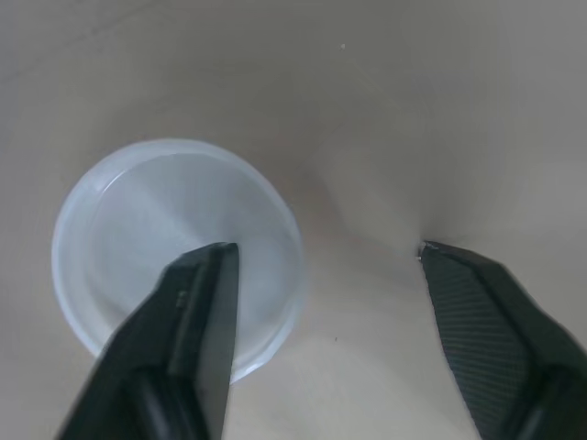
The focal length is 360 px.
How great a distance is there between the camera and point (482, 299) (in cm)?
7.0

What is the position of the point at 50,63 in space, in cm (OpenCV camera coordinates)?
(-7.1, -4.6, 10.4)

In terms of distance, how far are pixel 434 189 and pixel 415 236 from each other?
0.56 inches

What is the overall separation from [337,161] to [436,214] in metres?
0.03

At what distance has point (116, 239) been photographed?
103 millimetres

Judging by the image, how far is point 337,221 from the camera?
0.326 feet

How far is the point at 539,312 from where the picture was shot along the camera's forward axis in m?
0.07

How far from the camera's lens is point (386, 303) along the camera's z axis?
10.1cm

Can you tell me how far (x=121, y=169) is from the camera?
0.10 m

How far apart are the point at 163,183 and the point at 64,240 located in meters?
0.03

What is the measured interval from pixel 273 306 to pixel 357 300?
2.3 cm

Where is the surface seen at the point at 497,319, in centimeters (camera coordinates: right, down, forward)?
(3.7, 1.8, 6.6)

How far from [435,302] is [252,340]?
0.05m

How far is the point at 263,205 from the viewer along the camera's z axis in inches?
3.87

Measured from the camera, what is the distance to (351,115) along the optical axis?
9.7 cm

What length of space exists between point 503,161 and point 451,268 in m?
0.04

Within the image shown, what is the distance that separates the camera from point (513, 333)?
0.06m

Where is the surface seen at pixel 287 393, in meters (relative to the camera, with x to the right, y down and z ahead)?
(-0.002, 0.050, 0.105)
